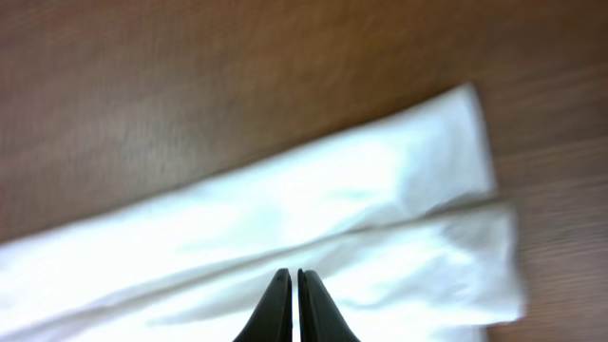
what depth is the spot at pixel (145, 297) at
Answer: roughly 19.4 cm
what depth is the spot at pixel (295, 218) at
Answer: roughly 15.9 cm
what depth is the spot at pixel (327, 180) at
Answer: roughly 15.0 cm
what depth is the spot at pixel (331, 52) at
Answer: roughly 13.4 cm
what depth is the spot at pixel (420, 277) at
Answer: roughly 15.4 cm
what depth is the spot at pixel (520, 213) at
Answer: roughly 13.7 cm
